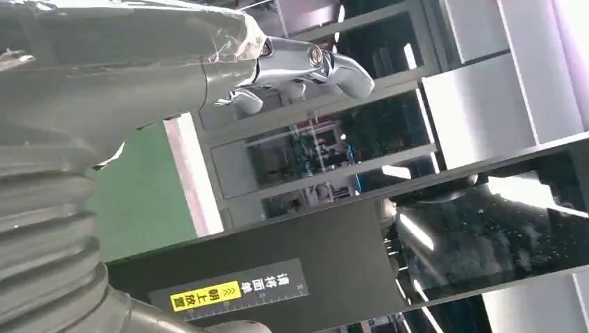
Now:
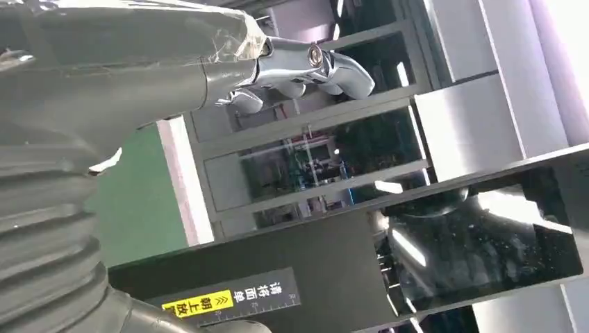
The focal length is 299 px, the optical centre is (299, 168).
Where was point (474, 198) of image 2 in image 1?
[485, 186]
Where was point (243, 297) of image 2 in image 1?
[250, 288]
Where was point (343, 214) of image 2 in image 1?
[350, 204]
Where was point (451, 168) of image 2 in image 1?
[460, 154]
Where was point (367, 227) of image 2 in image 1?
[374, 213]
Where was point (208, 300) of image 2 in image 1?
[216, 291]
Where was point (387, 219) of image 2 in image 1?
[394, 205]
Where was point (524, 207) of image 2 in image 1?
[537, 191]
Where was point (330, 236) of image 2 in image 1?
[337, 226]
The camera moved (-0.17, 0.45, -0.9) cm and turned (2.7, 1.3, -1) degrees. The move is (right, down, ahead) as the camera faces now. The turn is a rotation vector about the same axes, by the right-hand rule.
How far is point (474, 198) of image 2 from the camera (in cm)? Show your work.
Match in image 1: (485, 186)
Lens distortion: small
Without the rotation = (485, 186) rotated by (-2.7, -1.3, 1) degrees = (476, 203)
Parallax in y = 203 − 198 = 5 px, too small to triangulate
Depth ≈ 34.8 cm
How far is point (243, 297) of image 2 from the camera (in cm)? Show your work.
Match in image 1: (250, 288)
Lens distortion: small
Without the rotation = (250, 288) rotated by (-2.7, -1.3, 1) degrees = (240, 304)
Parallax in y = 304 − 297 = 7 px, too small to triangulate
Depth ≈ 36.9 cm
